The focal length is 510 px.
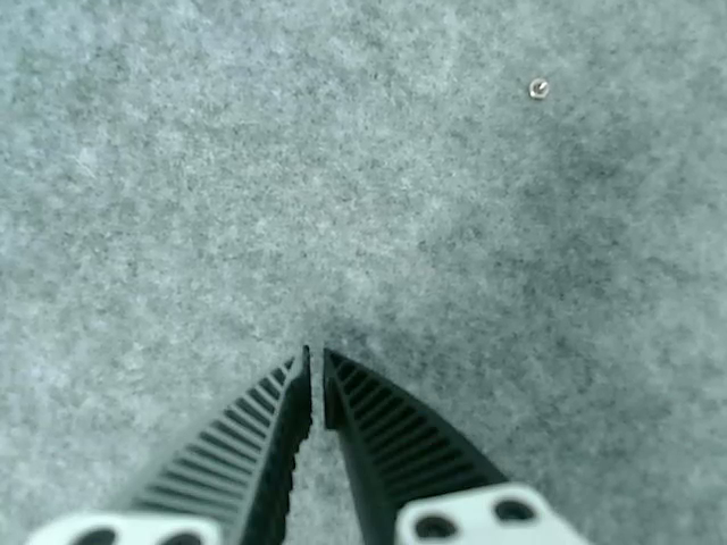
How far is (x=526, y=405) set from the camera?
0.143m

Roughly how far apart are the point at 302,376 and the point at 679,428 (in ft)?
0.363

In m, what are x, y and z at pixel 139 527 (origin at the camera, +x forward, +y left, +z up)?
(0.070, 0.030, -0.035)

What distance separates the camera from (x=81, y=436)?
0.133m

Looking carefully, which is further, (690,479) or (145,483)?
(690,479)

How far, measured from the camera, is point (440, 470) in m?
0.086

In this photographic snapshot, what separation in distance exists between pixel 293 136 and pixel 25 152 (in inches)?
2.69

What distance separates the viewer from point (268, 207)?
0.449 feet

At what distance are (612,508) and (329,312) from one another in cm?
9.7

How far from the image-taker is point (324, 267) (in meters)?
0.138

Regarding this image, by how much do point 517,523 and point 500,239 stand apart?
8.4cm

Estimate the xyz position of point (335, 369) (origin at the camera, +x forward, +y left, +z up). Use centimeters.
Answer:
(11.7, 0.6, -2.2)

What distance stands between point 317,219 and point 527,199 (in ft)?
0.192

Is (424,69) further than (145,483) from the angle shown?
Yes

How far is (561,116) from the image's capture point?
14.3 cm

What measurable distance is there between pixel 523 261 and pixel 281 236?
0.067 meters

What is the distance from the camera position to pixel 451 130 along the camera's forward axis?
0.461ft

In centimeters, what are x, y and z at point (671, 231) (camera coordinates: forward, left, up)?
(14.6, -8.8, 1.2)

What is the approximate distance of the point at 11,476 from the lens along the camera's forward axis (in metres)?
0.132

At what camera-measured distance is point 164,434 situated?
13.6 centimetres

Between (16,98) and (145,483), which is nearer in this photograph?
(145,483)
